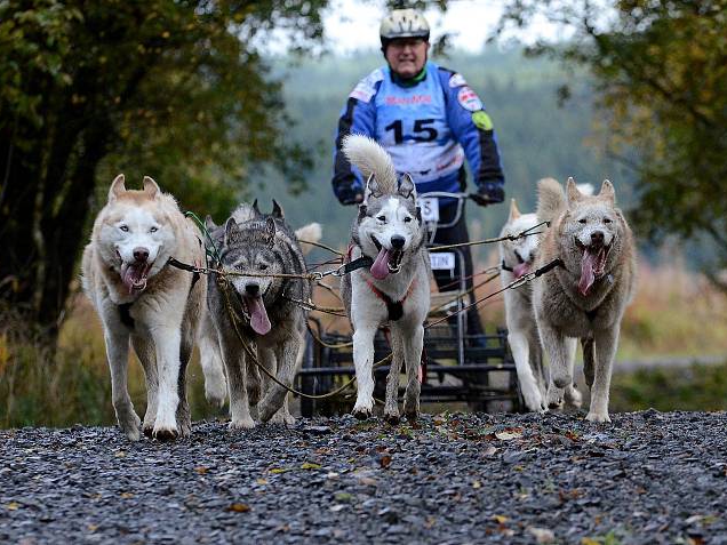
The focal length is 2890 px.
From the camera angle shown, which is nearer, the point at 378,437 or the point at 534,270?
the point at 378,437

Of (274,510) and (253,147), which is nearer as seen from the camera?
(274,510)

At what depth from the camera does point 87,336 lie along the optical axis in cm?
2399

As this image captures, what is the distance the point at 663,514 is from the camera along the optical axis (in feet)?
35.2

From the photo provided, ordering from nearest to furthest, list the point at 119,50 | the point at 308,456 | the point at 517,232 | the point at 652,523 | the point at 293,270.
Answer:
the point at 652,523 → the point at 308,456 → the point at 293,270 → the point at 517,232 → the point at 119,50

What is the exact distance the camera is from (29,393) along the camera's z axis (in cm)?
2110

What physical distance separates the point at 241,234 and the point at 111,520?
209 inches

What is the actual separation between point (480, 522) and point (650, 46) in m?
23.4

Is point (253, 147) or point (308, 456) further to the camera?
point (253, 147)

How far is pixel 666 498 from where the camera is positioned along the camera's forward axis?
11.2 metres

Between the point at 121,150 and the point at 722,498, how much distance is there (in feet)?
59.3

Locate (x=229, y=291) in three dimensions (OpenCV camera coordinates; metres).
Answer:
(-0.74, 0.11, 16.00)

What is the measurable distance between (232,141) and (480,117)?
1334 centimetres

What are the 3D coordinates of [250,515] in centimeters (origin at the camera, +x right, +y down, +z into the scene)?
(-43, 94, 1112)

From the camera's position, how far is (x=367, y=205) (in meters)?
15.7

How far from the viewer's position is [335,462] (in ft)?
42.7

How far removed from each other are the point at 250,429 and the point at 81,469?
2.96 meters

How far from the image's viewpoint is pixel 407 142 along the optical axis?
65.4 ft

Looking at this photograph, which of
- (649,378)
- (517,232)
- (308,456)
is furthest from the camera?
(649,378)

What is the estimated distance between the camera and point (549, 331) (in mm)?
17183

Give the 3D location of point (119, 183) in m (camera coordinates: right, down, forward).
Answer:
(-1.29, -0.47, 15.26)

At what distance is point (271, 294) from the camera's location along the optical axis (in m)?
16.0

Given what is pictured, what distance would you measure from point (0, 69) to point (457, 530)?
38.9ft
